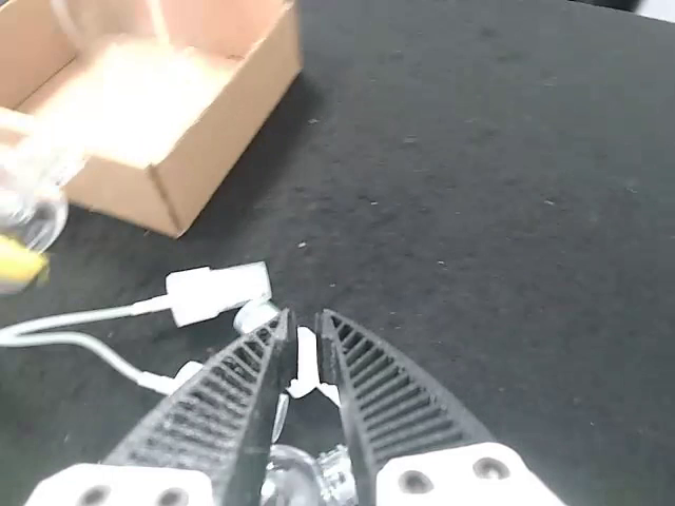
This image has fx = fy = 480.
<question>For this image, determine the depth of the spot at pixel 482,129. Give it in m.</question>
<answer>approx. 0.279 m</answer>
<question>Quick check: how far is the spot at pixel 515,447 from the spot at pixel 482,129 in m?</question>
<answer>approx. 0.175 m</answer>
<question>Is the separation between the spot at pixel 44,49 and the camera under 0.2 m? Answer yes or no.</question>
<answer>no</answer>
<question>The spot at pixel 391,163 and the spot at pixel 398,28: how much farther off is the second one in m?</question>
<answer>approx. 0.065 m</answer>
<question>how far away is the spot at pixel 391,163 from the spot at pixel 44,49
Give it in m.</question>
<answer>approx. 0.231 m</answer>
